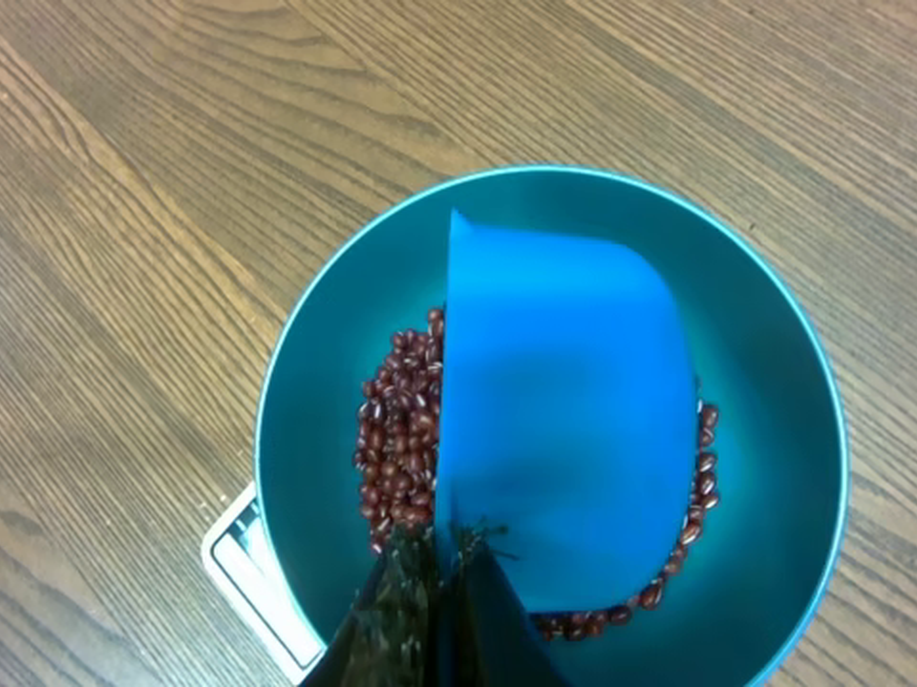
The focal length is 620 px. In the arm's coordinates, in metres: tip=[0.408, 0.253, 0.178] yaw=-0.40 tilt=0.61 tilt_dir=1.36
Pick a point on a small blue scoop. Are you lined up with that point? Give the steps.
Small blue scoop: pixel (566, 468)
Spot straight below the gripper: (511, 489)
Offset right in the image ≈ 0.018 m
Offset up in the image ≈ 0.015 m
Image right, in the arm's axes = (cos(yaw), sin(yaw)) = (cos(-0.40), sin(-0.40)) = (0.921, -0.389)
Image up, in the arm's axes = (-sin(yaw), cos(yaw)) = (0.389, 0.921)
Move = offset right · image right + offset up · image up = 0.018 · (0.921, -0.389) + 0.015 · (0.389, 0.921) = (0.022, 0.007) m
Target = tip + move = (0.408, 0.253) + (0.022, 0.007) = (0.430, 0.260) m
Length of the move = √(0.022² + 0.007²) = 0.023 m
Lined up (within 0.02 m)? 0.023 ≥ 0.02, so no
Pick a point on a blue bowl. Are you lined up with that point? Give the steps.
Blue bowl: pixel (723, 628)
Spot straight below the gripper: (511, 489)
Offset right in the image ≈ 0.065 m
Offset up in the image ≈ -0.034 m
Image right, in the arm's axes = (cos(yaw), sin(yaw)) = (cos(-0.40), sin(-0.40)) = (0.921, -0.389)
Image up, in the arm's axes = (-sin(yaw), cos(yaw)) = (0.389, 0.921)
Move = offset right · image right + offset up · image up = 0.065 · (0.921, -0.389) + (-0.034) · (0.389, 0.921) = (0.047, -0.057) m
Target = tip + move = (0.408, 0.253) + (0.047, -0.057) = (0.455, 0.196) m
Length of the move = √(0.047² + (-0.057)²) = 0.074 m
Lined up (within 0.02 m)? 0.074 ≥ 0.02, so no
